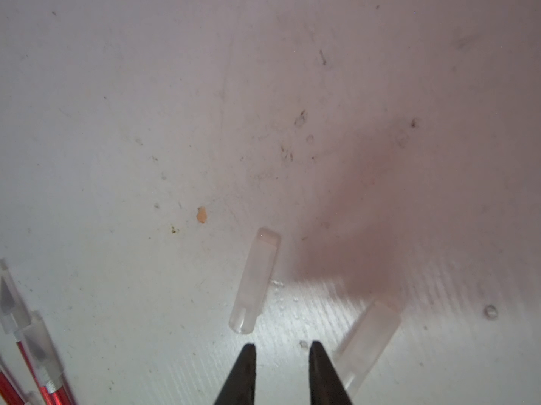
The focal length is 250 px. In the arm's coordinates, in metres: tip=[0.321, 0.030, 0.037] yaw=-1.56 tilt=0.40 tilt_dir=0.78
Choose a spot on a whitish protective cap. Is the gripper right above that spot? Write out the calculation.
Whitish protective cap: pixel (262, 253)
Going straight down, the gripper lands at: (302, 314)
Error right in the picture ≈ -0.020 m
Error up in the picture ≈ 0.027 m
Picture right, in the arm's axes = (cos(yaw), sin(yaw)) = (cos(-1.56), sin(-1.56)) = (0.011, -1.000)
Picture up, in the arm's axes = (-sin(yaw), cos(yaw)) = (1.000, 0.011)
Move = error right · picture right + error up · picture up = -0.020 · (0.011, -1.000) + 0.027 · (1.000, 0.011) = (0.027, 0.020) m
Target = tip + move = (0.321, 0.030) + (0.027, 0.020) = (0.348, 0.050) m
Distance to move = √(0.027² + 0.020²) = 0.034 m
Lined up (within 0.02 m)? 0.034 ≥ 0.02, so no
